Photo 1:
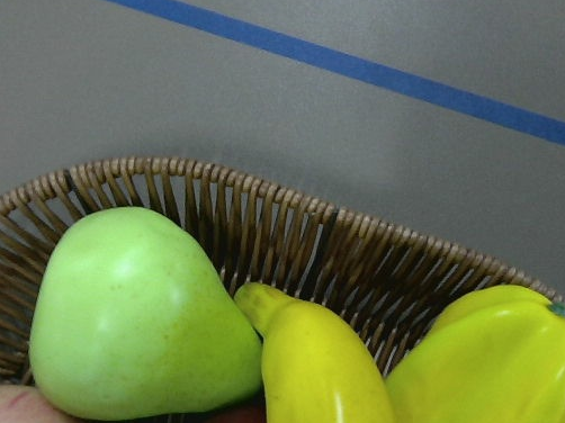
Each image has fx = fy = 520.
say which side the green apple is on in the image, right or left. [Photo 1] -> left
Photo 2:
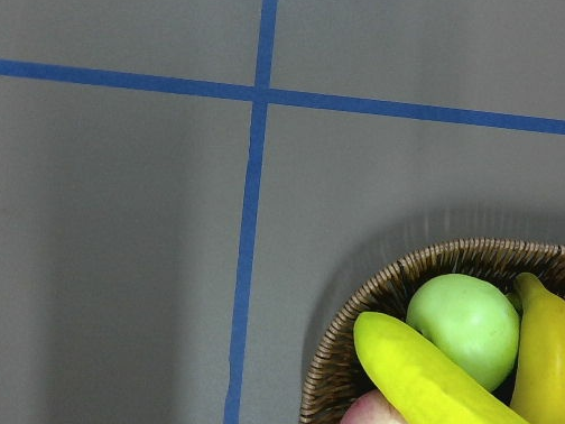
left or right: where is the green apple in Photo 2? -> right
